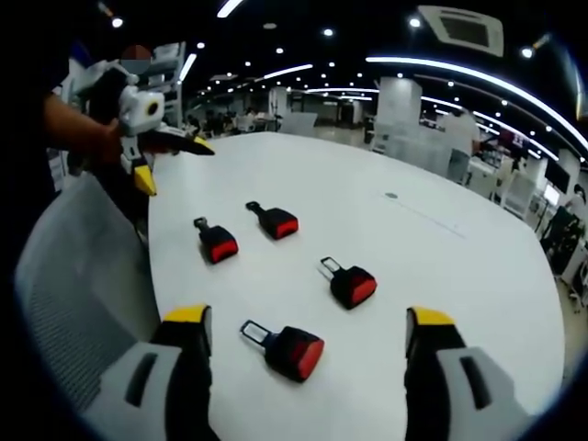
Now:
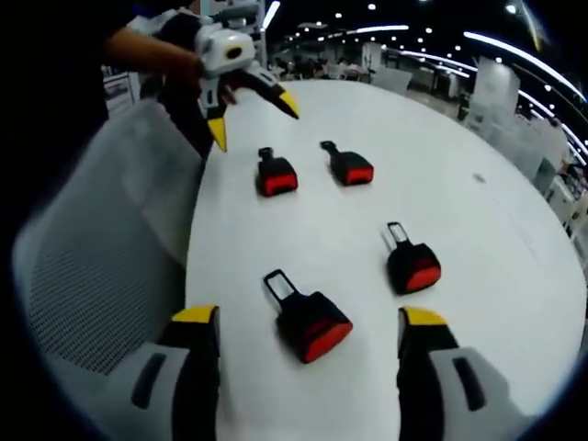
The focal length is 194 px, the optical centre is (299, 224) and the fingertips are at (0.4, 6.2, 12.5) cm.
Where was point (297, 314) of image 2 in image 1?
[277, 347]
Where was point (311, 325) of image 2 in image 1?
[293, 350]
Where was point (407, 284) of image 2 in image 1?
[352, 299]
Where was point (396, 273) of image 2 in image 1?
[340, 294]
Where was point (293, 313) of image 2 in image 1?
[274, 347]
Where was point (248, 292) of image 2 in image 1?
[231, 344]
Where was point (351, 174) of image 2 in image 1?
[279, 228]
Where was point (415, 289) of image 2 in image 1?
[360, 301]
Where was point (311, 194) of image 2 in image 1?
[251, 253]
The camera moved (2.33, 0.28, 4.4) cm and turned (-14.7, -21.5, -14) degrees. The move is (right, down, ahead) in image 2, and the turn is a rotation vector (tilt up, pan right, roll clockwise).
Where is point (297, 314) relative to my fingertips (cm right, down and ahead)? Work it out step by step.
In image 1: (277, 347)
Lens distortion: too large to triangulate
Estimated depth ≈ 14.0 cm
Right of the camera ≈ -0.2 cm
Down from the camera ≈ 7.0 cm
Offset = (right, down, depth) − fingertips = (-0.2, 7.0, 14.0) − (0.4, 6.2, 12.5) = (-0.6, 0.8, 1.5) cm
If I closed now, would that point be between the fingertips? maybe
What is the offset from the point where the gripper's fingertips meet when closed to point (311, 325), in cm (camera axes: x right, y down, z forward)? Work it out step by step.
In image 1: (293, 350)
Lens distortion: too large to triangulate
Estimated depth ≈ 12.9 cm
Right of the camera ≈ 0.9 cm
Down from the camera ≈ 7.4 cm
Offset = (right, down, depth) − fingertips = (0.9, 7.4, 12.9) − (0.4, 6.2, 12.5) = (0.5, 1.2, 0.4) cm
If I closed now, would that point be between the fingertips? maybe
